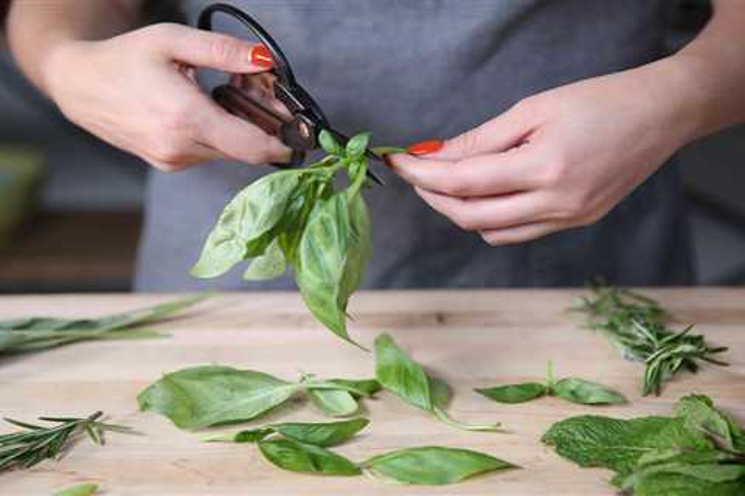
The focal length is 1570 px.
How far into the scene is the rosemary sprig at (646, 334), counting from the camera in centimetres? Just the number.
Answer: 80.4
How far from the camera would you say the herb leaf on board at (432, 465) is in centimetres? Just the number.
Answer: 68.1
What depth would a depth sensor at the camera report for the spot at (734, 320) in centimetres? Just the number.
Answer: 85.4
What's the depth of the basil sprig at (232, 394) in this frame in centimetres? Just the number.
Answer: 73.7
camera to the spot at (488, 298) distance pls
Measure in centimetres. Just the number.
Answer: 88.2
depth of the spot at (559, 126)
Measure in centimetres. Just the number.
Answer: 74.9
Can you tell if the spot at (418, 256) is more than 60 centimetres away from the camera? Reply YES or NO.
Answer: YES
